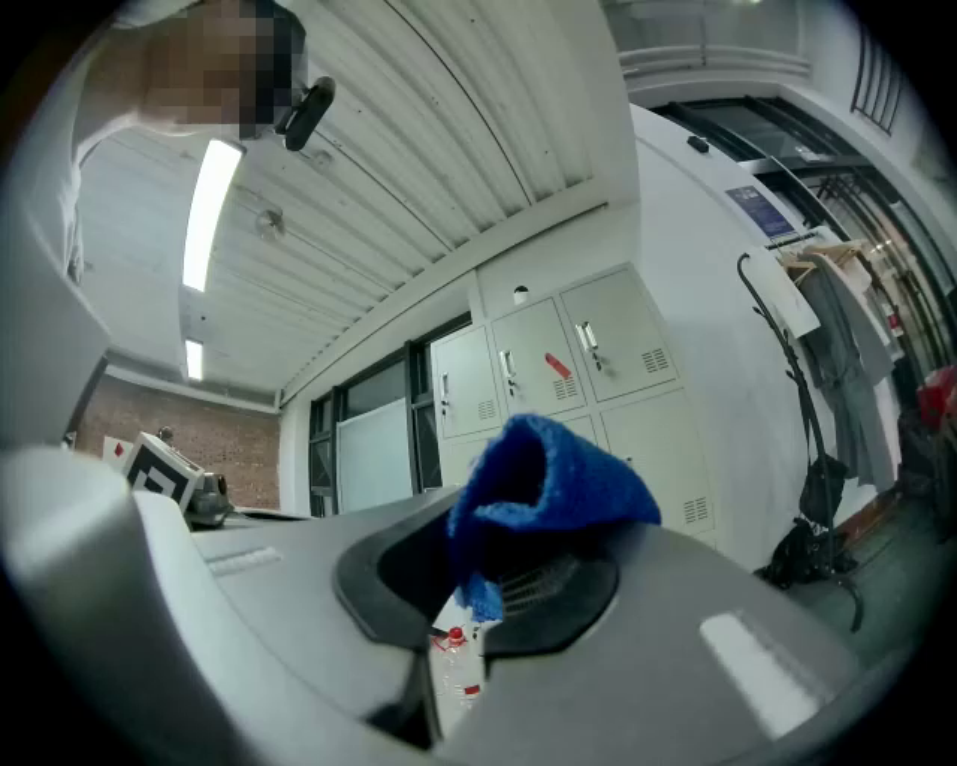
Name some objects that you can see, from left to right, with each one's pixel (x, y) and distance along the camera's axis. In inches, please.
- gray metal locker: [467, 400], 34.0 in
- gray metal locker: [534, 355], 30.7 in
- gray metal locker: [624, 350], 24.9 in
- gray metal locker: [657, 436], 20.8 in

